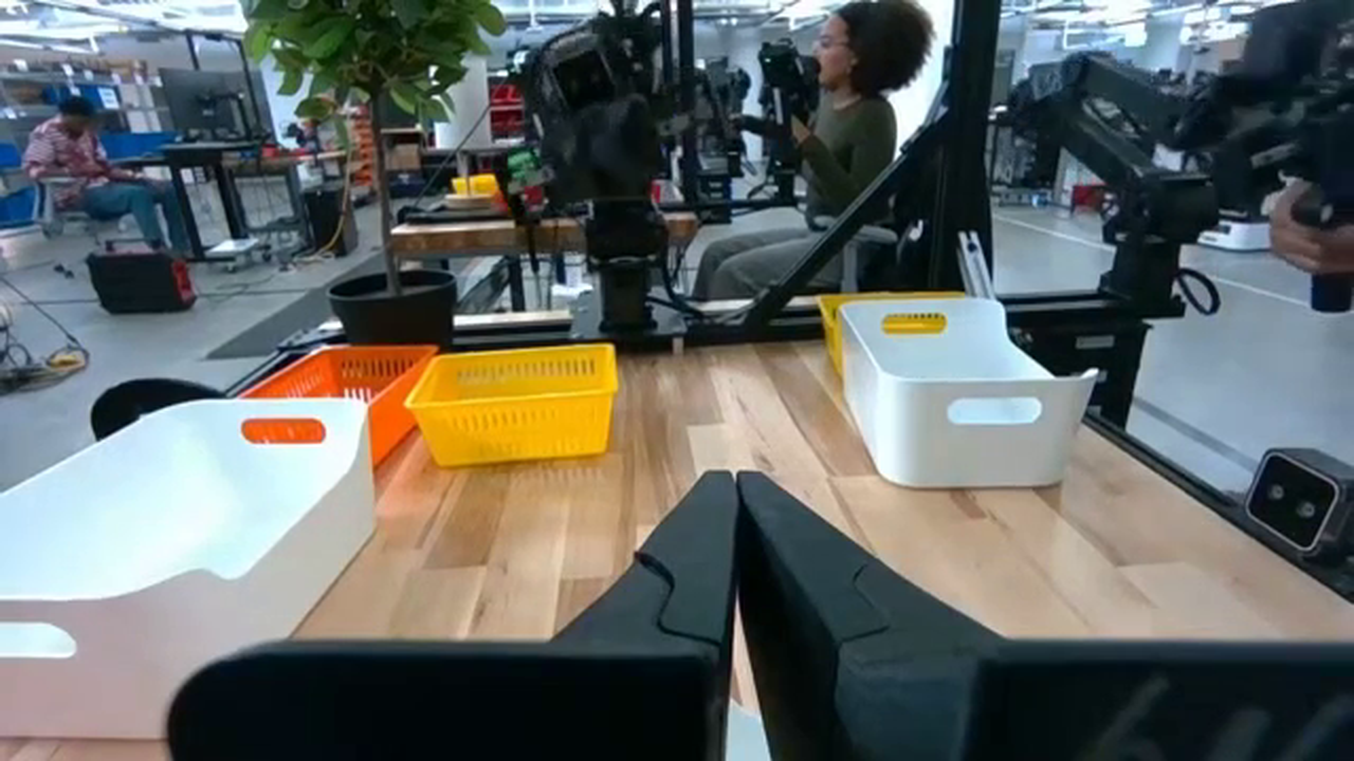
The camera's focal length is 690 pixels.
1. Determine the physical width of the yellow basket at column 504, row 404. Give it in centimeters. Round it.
15 centimetres
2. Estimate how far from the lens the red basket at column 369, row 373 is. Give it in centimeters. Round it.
64 centimetres
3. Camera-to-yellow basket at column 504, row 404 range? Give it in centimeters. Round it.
52 centimetres
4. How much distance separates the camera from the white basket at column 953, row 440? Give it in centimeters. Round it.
45 centimetres
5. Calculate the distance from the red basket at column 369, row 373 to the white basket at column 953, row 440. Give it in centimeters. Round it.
51 centimetres
